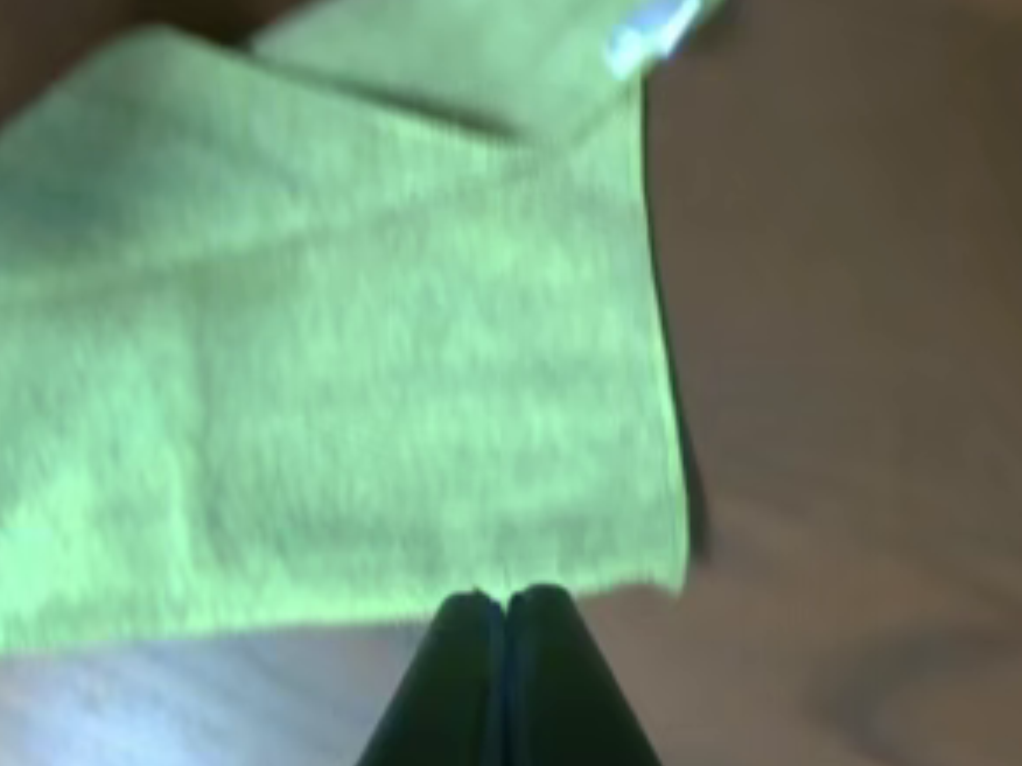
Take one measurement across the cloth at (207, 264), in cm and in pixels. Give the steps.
Real span ≈ 19.5 cm
Opposite edges: (181, 31), (249, 626)
Span in the image = sqrt((249 - 181)^2 + (626 - 31)^2) = 599 px
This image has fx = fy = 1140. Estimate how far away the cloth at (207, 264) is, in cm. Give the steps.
Distance = focal length * real span / span in the image = 1140 * 19.5 / 599 = 37.1 cm
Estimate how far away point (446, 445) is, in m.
0.344
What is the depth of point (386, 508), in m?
0.342
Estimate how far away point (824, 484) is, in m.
0.328
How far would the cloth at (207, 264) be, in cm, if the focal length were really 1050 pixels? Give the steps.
Distance = focal length * real span / span in the image = 1050 * 19.5 / 599 = 34.2 cm
